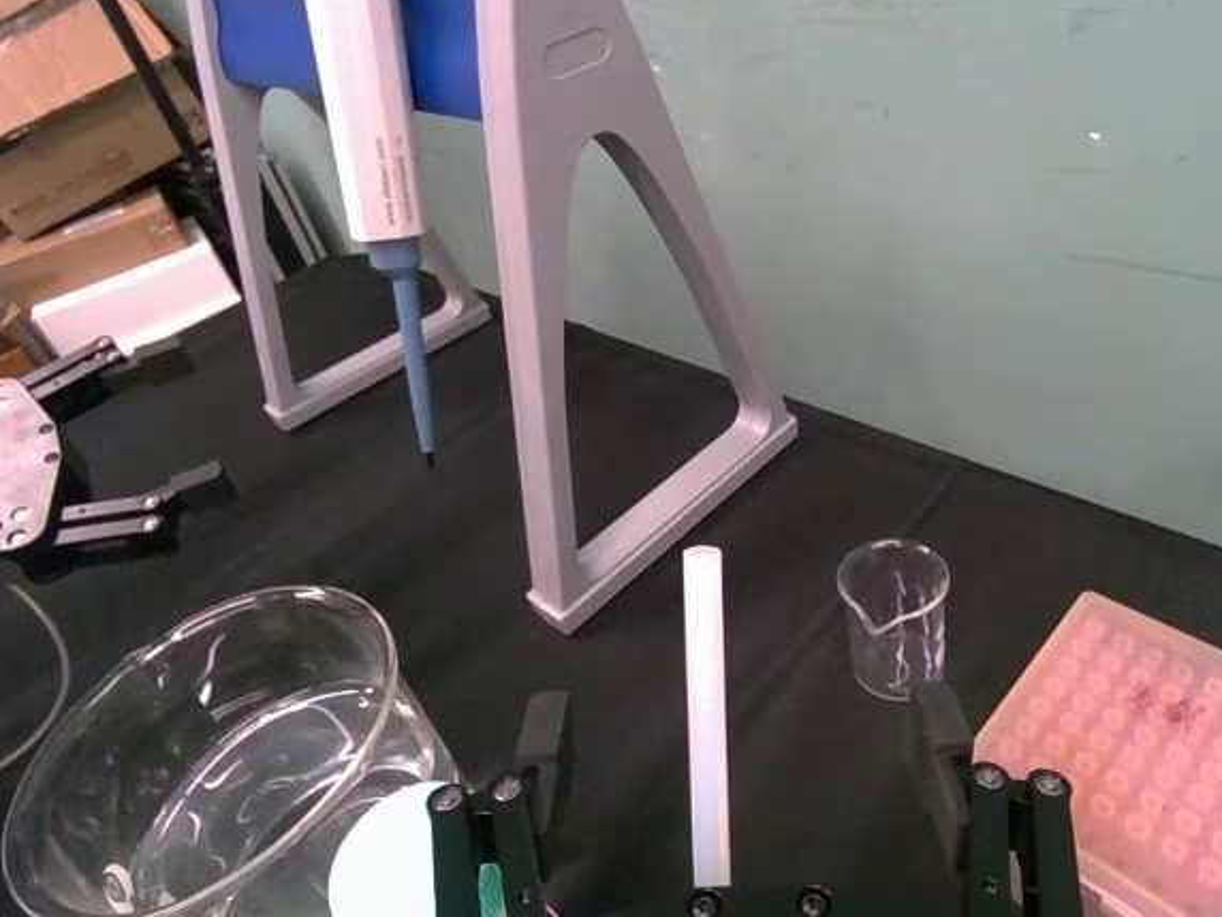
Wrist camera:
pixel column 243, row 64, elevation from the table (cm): 21
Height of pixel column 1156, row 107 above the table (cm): 8
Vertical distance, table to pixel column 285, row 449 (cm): 0
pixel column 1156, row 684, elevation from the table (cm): 5
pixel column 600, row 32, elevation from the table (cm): 22
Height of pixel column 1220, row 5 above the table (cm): 14
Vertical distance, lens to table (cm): 29
